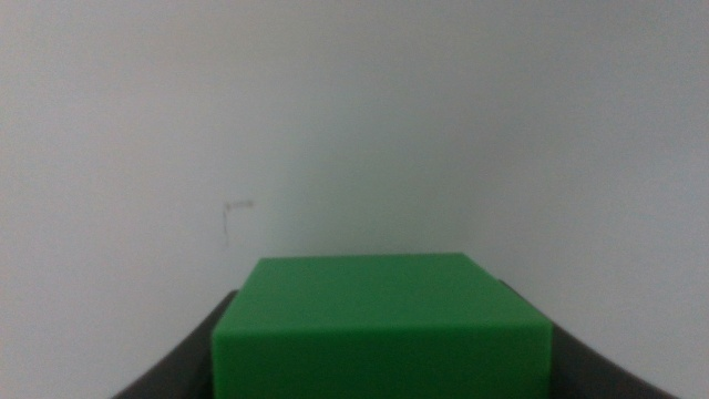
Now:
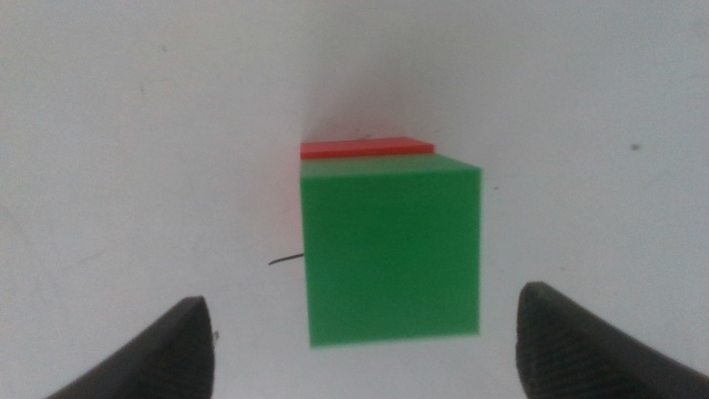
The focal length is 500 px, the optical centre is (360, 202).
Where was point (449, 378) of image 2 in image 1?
out of view
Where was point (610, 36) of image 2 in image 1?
out of view
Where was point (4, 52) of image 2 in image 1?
out of view
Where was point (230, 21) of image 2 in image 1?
out of view
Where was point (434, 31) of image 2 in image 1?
out of view
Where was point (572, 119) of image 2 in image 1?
out of view
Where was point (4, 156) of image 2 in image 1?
out of view
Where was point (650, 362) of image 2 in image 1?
on the gripper
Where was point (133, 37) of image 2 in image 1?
out of view
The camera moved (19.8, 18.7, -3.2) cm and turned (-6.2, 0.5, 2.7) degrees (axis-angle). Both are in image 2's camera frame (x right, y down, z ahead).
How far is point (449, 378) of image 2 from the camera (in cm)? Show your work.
Match in image 1: out of view, so can't triangulate
Depth ≈ 25.2 cm
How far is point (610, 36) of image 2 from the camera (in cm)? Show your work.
Match in image 1: out of view, so can't triangulate
Depth ≈ 22.9 cm
